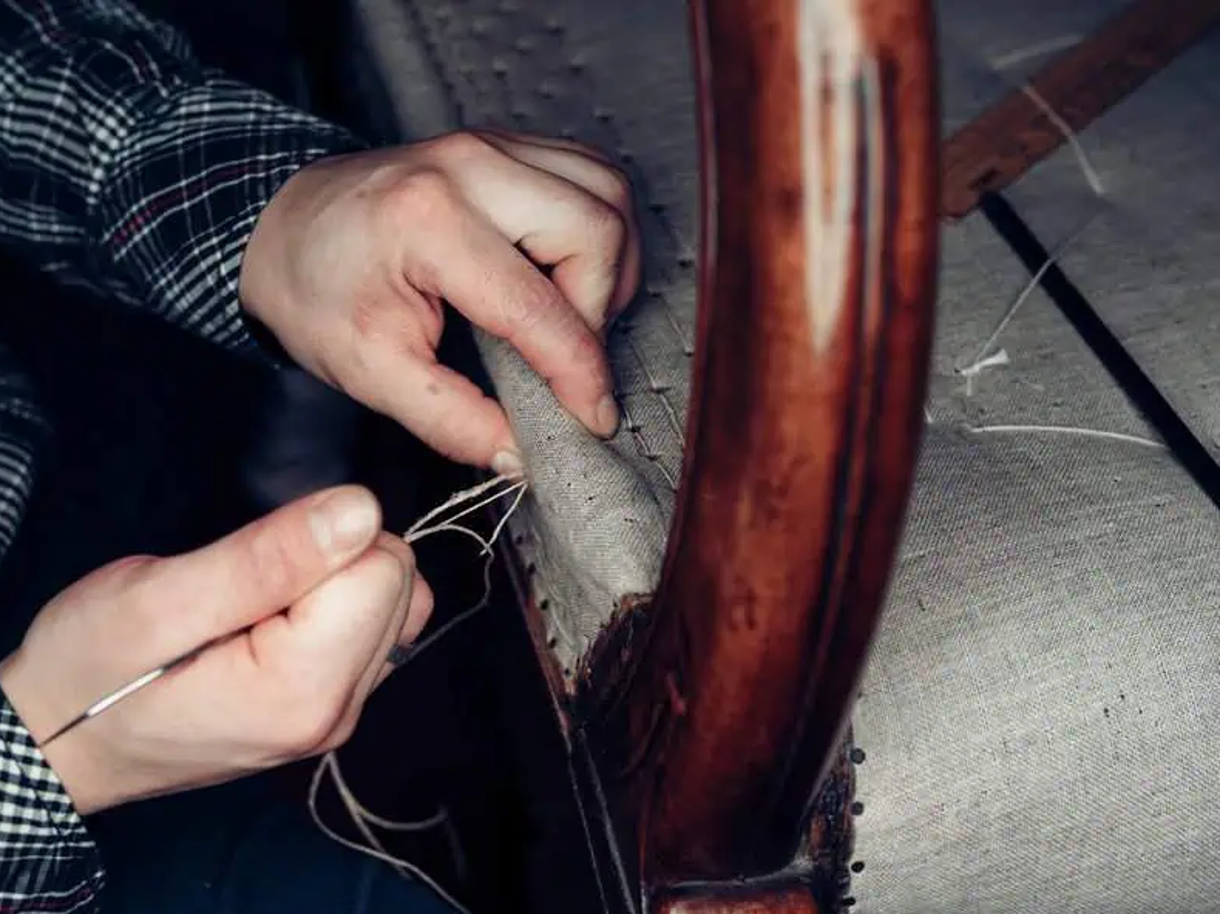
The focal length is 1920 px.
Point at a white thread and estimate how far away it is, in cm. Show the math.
Pixel: (1066, 431)
Opposite edges: (970, 428), (1165, 445)
Span in pixels = sqrt((1165 - 970)^2 + (445 - 428)^2) = 196 px
Real span: about 5.5 cm
Distance = focal length * real span / span in pixels = 1920 * 5.5 / 196 = 53.9 cm
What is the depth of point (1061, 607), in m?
0.507
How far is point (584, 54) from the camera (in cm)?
67.5
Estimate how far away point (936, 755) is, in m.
0.500
